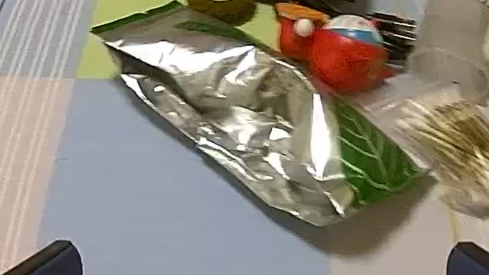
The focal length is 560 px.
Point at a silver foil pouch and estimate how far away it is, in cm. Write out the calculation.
Pixel: (287, 138)
Endpoints: (212, 159), (290, 62)
Span in pixels = sqrt((290 - 212)^2 + (159 - 62)^2) = 124 px
Real span ≈ 6.4 cm
Depth = focal length * real span / span in pixels = 560 * 6.4 / 124 = 28.9 cm
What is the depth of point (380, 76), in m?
0.328
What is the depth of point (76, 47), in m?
0.349
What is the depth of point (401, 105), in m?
0.323
